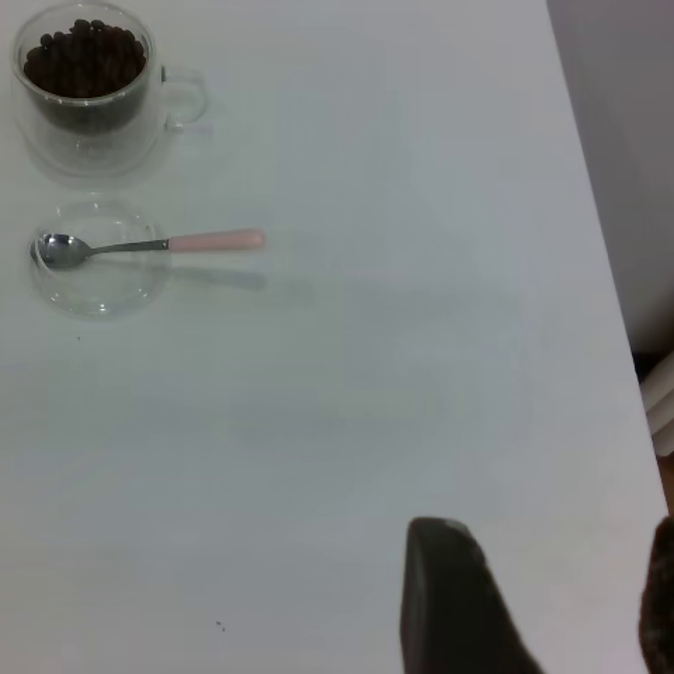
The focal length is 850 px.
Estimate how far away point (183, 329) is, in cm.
51.4
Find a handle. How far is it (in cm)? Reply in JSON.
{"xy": [239, 239], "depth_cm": 54.1}
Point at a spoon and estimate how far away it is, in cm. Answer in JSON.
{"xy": [62, 252], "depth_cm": 53.2}
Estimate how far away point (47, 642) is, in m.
0.428
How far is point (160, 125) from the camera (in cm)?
58.7
